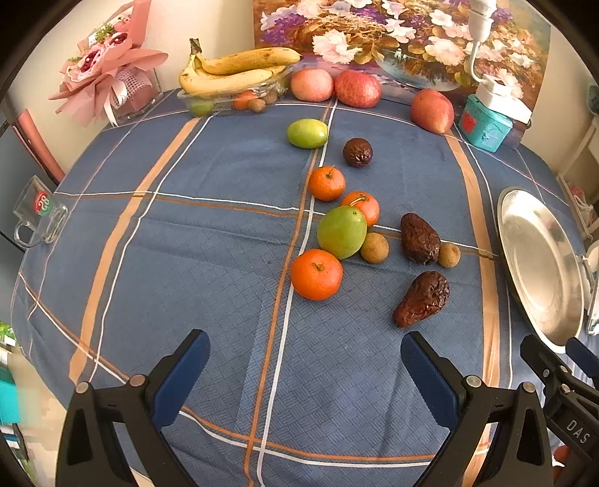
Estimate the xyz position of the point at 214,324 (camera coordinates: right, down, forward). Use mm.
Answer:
(-72, 50, 172)

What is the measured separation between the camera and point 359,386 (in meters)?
0.151

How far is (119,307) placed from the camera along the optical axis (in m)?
0.176

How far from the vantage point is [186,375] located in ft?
0.254

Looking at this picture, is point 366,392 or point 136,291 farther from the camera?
point 136,291

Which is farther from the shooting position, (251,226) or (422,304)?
(251,226)

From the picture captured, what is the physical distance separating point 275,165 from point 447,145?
262 millimetres

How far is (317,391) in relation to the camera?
15.1 cm

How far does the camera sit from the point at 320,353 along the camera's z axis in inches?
6.42

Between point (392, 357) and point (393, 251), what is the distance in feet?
0.306

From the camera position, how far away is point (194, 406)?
0.467ft

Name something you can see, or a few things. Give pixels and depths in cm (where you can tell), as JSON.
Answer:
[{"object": "green mango", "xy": [341, 232], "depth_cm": 16.4}, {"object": "green fruit", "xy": [307, 133], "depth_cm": 23.6}, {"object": "glass mug", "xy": [37, 217]}, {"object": "pink bouquet", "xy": [109, 79]}, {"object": "dark passion fruit", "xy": [358, 152], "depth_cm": 22.3}]

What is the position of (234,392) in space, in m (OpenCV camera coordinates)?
(-0.052, 0.099, 0.150)

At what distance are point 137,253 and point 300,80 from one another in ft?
1.103

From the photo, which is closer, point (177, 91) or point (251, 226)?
point (251, 226)

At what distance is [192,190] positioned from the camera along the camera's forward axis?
0.234m

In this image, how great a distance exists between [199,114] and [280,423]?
0.434m

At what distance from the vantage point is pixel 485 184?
0.756ft
